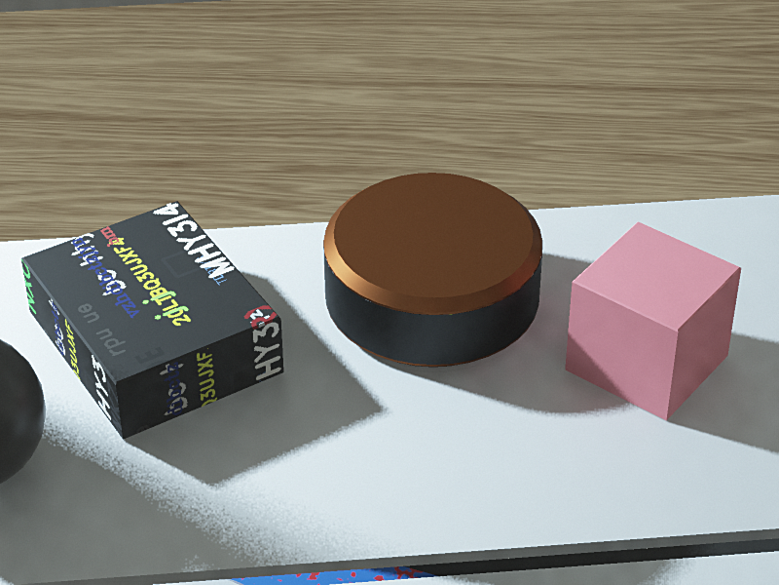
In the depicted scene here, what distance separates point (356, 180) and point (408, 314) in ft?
6.751

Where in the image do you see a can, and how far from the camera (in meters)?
(432, 269), 0.707 meters

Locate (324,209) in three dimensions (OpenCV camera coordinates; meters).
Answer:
(-0.093, -0.120, 2.695)

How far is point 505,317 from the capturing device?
70.8cm

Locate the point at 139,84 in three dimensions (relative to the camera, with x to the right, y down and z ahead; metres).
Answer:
(-0.391, -0.326, 2.937)

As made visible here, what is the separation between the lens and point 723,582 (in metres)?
0.935

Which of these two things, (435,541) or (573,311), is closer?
(435,541)

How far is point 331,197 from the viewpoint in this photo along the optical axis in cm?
271.6

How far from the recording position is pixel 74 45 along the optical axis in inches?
118.95

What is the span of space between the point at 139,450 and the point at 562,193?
207.7 cm

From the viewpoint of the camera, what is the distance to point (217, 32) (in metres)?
3.049

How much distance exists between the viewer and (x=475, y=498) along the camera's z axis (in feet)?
2.181

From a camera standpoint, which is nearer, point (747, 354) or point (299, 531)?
point (299, 531)

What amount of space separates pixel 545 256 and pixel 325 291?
0.096 m

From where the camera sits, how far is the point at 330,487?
0.669m

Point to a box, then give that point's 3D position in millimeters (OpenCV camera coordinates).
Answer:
(153, 318), at (-88, 10, 695)

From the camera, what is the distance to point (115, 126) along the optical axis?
2851mm

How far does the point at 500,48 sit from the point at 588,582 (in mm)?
2148

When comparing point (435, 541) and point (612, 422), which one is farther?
point (612, 422)
